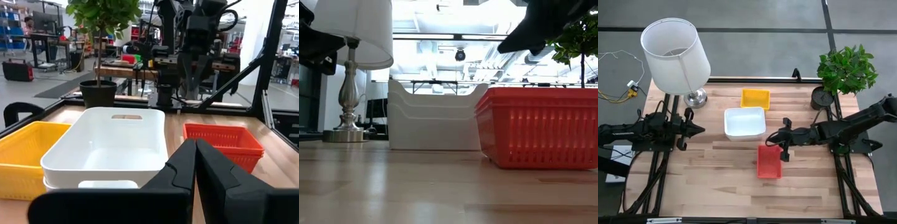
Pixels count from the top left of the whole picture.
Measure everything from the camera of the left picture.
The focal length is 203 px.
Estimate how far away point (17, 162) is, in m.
0.353
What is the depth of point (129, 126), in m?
0.442
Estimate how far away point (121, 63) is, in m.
1.891
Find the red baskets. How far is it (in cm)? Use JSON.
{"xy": [224, 140], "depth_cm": 49.2}
